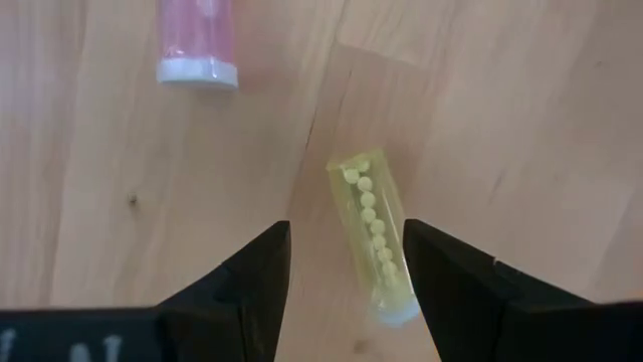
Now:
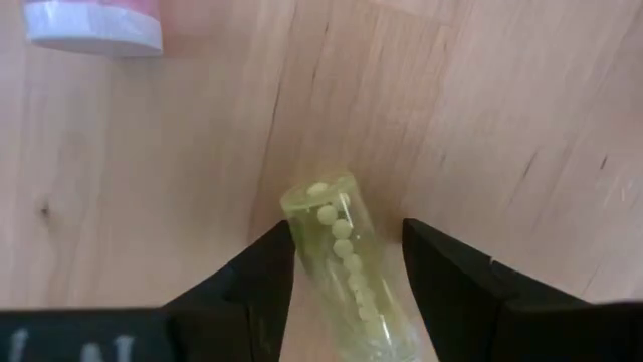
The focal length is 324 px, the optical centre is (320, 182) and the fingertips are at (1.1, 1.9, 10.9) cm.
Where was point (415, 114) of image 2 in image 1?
[414, 135]
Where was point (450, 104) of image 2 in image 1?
[440, 127]
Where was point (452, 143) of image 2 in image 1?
[442, 156]
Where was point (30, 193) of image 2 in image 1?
[123, 187]
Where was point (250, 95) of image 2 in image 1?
[293, 118]
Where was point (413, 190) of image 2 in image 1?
[414, 192]
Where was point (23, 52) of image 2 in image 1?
[134, 86]
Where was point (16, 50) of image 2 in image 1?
[132, 85]
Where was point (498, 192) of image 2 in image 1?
[478, 195]
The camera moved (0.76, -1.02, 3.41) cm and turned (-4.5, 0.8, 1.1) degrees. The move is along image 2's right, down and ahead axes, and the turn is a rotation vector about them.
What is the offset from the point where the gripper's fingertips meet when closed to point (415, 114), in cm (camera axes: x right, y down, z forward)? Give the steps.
Match in image 1: (414, 135)
Lens distortion: small
With the camera's turn undone = (414, 135) rotated by (4.5, -0.8, -1.1) degrees = (409, 107)
Parallax in y = 107 - 114 = -7 px, too small to triangulate
Estimated depth ≈ 9.8 cm
Right of the camera = (x - centre x) * depth / focal length = (415 - 320) * 9.8 / 324 = 2.9 cm
Down from the camera = (y - centre y) * depth / focal length = (114 - 182) * 9.8 / 324 = -2.1 cm
Offset = (right, down, depth) - fingertips = (2.9, -2.1, 9.8) - (1.1, 1.9, 10.9) = (1.8, -4.0, -1.1) cm
Would closing now pinch that exact spot? no
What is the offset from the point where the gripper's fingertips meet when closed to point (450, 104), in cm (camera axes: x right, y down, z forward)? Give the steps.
Match in image 1: (440, 127)
Lens distortion: small, but the parallax is too slight for a reliable depth
Estimated depth ≈ 9.7 cm
Right of the camera = (x - centre x) * depth / focal length = (450 - 320) * 9.7 / 324 = 3.9 cm
Down from the camera = (y - centre y) * depth / focal length = (104 - 182) * 9.7 / 324 = -2.3 cm
Offset = (right, down, depth) - fingertips = (3.9, -2.3, 9.7) - (1.1, 1.9, 10.9) = (2.8, -4.2, -1.2) cm
Would closing now pinch that exact spot? no
